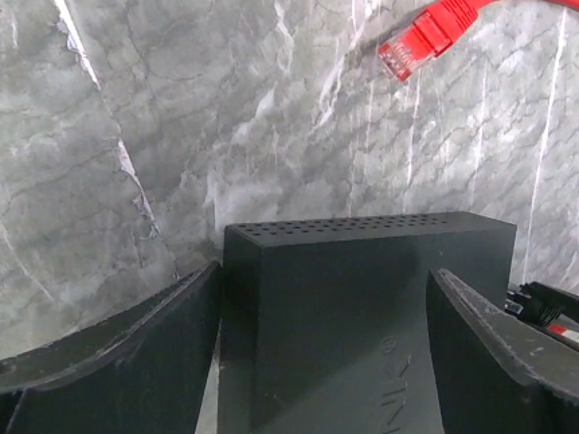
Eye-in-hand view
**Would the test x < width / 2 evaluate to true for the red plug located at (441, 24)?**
no

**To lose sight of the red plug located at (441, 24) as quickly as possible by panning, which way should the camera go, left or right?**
left

